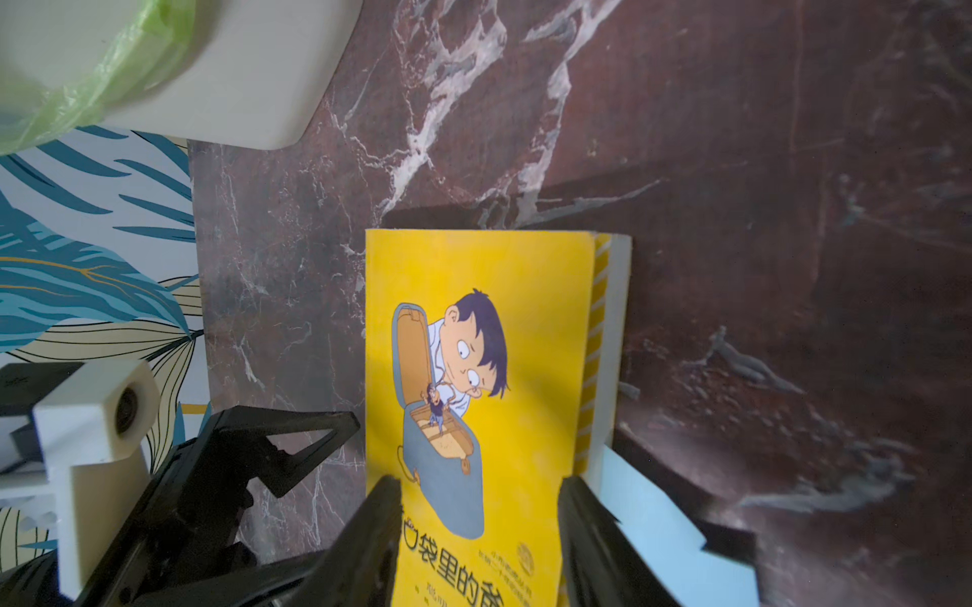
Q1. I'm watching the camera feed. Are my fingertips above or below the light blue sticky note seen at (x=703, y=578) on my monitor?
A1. above

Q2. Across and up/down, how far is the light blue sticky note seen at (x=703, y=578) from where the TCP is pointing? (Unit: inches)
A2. 2.7 to the right; 1.2 down

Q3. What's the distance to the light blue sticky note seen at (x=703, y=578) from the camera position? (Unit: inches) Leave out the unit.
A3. 4.1

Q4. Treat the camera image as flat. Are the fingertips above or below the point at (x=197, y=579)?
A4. above

